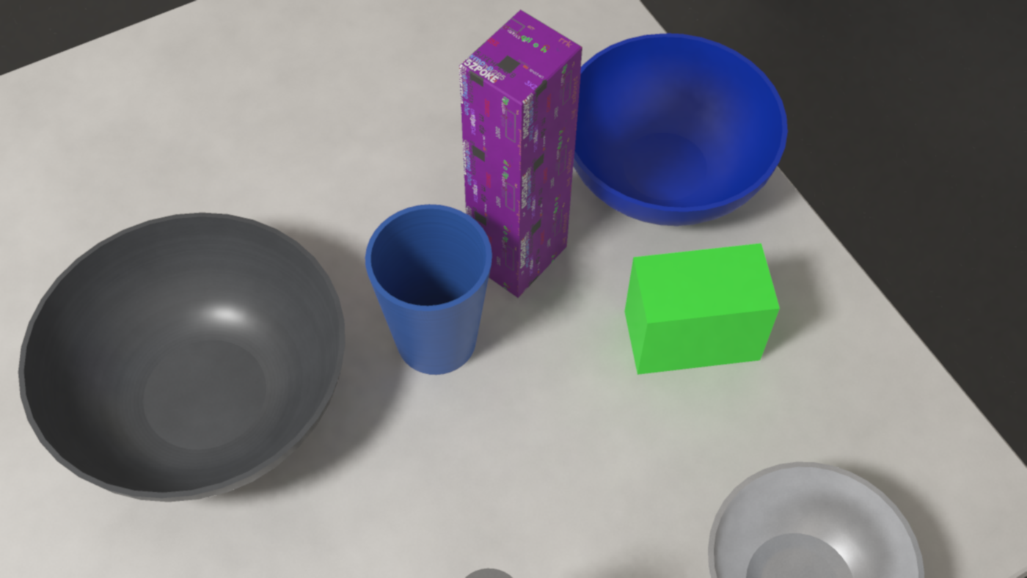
1. Camera-to-block at (700, 308) range in metres?
0.695
2. How much more depth does the bowl at (676, 128) have than the box at (521, 145) in metres?
0.193
3. Of the two, the spot at pixel (923, 223) and the spot at pixel (728, 141), which is closest to the camera?
spot at pixel (728, 141)
4. Which is further off, the spot at pixel (600, 74) or the spot at pixel (702, 31)?
spot at pixel (702, 31)
